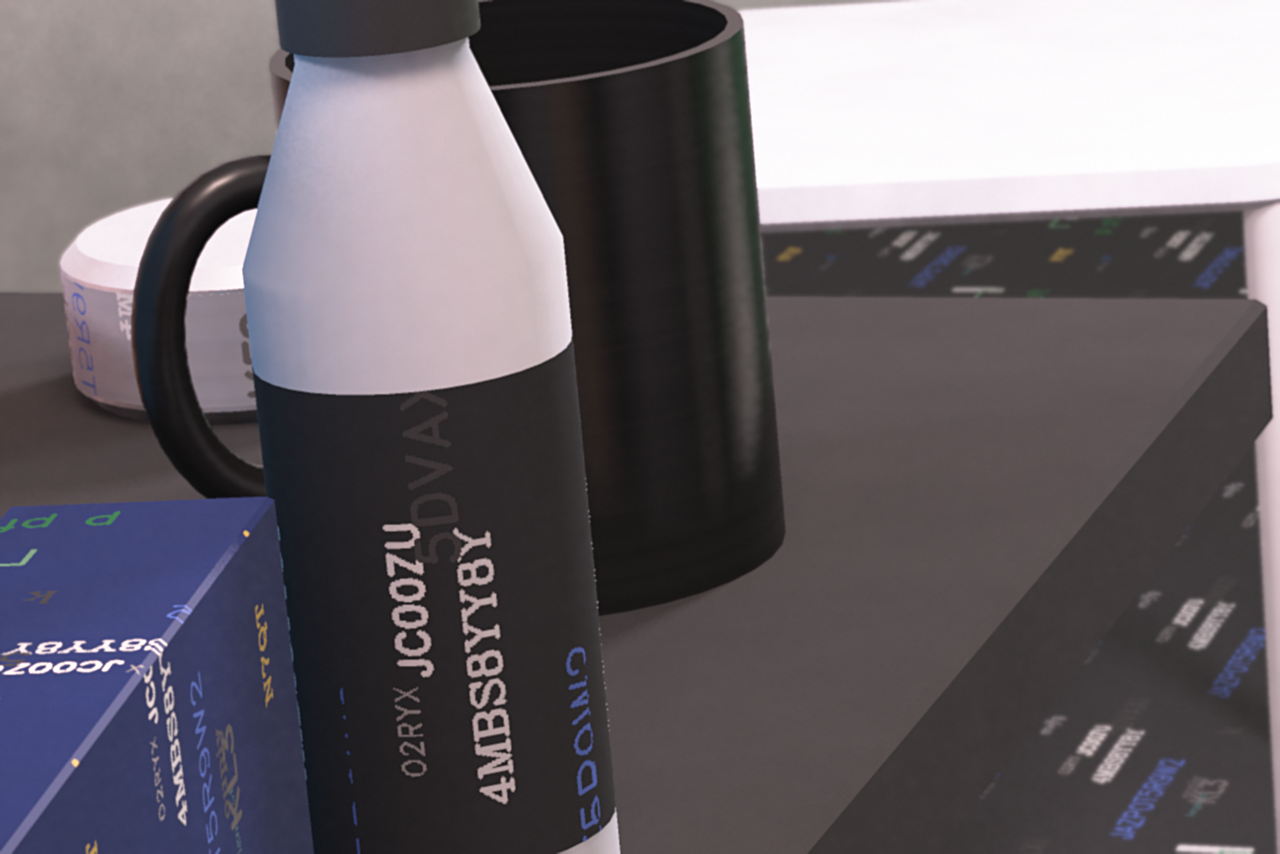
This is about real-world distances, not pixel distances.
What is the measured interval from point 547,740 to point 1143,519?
269 mm

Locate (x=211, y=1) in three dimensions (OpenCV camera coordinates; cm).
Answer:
(-35.5, -35.3, 401.1)

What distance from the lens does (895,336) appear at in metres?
1.066

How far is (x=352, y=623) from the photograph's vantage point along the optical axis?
28.41 inches

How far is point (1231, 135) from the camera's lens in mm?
2342

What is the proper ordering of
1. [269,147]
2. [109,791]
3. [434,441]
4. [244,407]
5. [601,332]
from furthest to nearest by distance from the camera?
[269,147], [244,407], [601,332], [434,441], [109,791]

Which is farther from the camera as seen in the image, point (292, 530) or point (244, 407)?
point (244, 407)

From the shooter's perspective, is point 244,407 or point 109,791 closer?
point 109,791

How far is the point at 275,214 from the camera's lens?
71.5 centimetres

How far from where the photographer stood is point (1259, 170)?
2308 mm

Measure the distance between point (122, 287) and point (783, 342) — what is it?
146mm

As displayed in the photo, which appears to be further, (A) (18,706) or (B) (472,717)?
(B) (472,717)

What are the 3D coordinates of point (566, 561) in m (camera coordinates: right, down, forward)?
(-0.011, 0.020, 0.728)

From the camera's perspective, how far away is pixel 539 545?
28.45 inches

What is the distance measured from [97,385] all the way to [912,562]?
0.744 ft

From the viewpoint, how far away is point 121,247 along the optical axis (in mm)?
1059

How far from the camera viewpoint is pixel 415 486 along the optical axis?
0.713m

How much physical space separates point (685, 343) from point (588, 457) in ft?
0.091

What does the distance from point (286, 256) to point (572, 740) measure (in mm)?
87

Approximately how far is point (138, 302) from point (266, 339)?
167 mm

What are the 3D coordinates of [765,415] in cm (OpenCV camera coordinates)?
(2.4, -0.2, 91.5)

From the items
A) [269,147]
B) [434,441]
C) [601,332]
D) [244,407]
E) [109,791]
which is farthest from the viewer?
[269,147]

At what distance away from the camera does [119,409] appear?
3.455 feet
